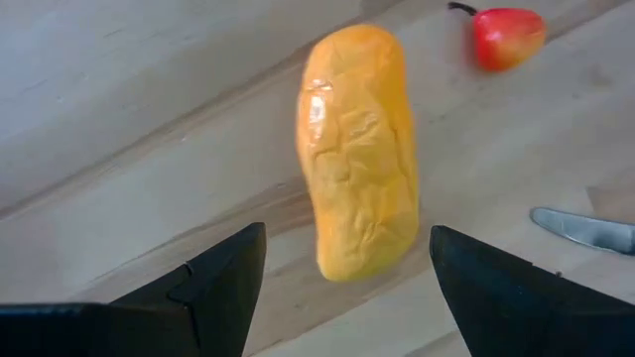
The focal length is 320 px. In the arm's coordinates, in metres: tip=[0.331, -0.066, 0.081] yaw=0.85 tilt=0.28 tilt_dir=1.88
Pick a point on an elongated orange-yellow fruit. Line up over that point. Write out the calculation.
Elongated orange-yellow fruit: at (357, 149)
Spot straight below the gripper: (333, 217)
Offset right in the image ≈ 0.008 m
Offset up in the image ≈ 0.029 m
Image right, in the arm's axes = (cos(yaw), sin(yaw)) = (cos(0.85), sin(0.85)) = (0.660, 0.751)
Image up, in the arm's axes = (-sin(yaw), cos(yaw)) = (-0.751, 0.660)
Move = offset right × image right + offset up × image up = 0.008 × (0.660, 0.751) + 0.029 × (-0.751, 0.660) = (-0.016, 0.025) m
Goal = tip + move = (0.331, -0.066) + (-0.016, 0.025) = (0.315, -0.041) m
Length of the move = √((-0.016)² + 0.025²) = 0.030 m
Already lined up (within 0.02 m)? 0.030 ≥ 0.02, so no
